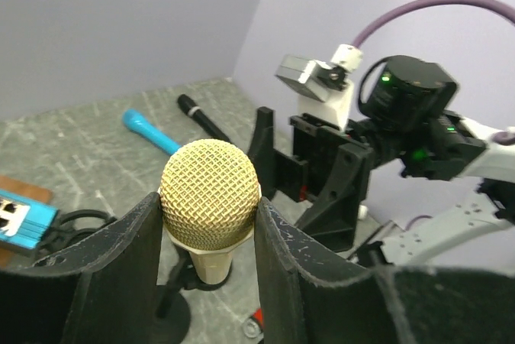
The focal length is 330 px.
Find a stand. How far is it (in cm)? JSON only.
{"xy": [172, 317], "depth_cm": 56.3}
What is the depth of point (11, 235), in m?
0.308
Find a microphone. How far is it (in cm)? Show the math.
Location: (210, 191)
Edge pixels: (161, 200), (253, 221)
Size in pixels = √((253 - 161)² + (221 - 200)²) = 94 px
Physical size ≈ 3.9 cm
Depth = focal length · physical size / size in pixels = 330 · 3.9 / 94 = 13.7 cm
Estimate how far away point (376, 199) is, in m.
0.941
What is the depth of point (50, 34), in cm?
68.9
